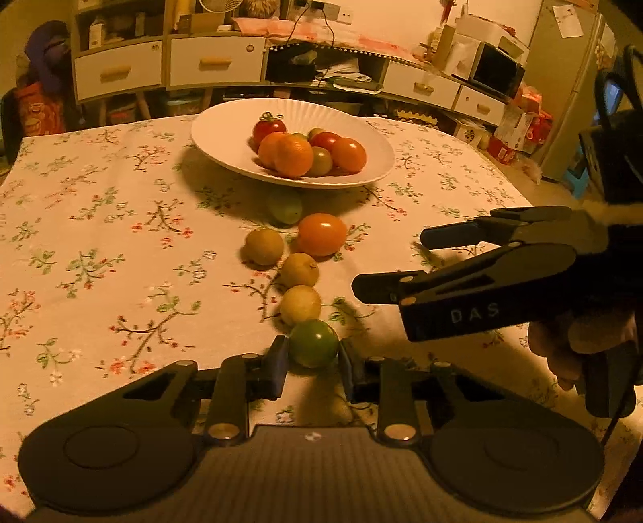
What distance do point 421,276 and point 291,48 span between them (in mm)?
1174

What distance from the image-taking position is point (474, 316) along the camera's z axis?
4.27 inches

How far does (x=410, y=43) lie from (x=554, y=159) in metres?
1.361

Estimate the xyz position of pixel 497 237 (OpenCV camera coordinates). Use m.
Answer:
(0.132, -0.027, 0.184)

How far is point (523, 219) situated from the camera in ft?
0.544

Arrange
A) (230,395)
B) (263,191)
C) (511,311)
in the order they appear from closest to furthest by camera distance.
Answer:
(230,395) → (511,311) → (263,191)

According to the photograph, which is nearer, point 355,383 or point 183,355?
point 355,383

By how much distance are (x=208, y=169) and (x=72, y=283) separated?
0.562 feet

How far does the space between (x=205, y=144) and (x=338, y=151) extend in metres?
0.121

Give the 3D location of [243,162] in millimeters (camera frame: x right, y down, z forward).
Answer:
(-65, -106, 261)

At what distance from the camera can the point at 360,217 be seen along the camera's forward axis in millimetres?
260

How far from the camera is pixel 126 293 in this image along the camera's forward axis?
17.3 cm

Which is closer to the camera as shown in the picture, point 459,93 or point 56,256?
point 56,256

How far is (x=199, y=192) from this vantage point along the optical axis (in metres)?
0.248

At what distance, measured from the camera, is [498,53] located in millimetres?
1026

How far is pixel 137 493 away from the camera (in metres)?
0.035

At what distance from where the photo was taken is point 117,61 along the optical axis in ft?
2.305

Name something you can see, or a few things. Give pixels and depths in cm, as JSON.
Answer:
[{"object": "orange tomato", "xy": [322, 234], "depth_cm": 21.1}, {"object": "white plate", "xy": [217, 133], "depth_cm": 27.0}, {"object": "pale green fruit", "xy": [284, 206], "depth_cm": 23.2}, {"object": "small green tomato", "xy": [314, 347], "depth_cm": 15.1}]
